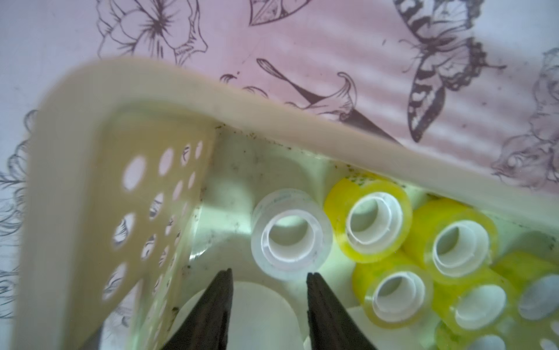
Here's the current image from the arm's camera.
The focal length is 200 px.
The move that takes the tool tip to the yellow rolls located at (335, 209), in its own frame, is 0.038 m to the right, 0.017 m up and 0.032 m forward.
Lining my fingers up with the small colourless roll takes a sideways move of 0.013 m to the right.
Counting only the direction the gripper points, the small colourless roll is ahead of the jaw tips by 0.025 m.
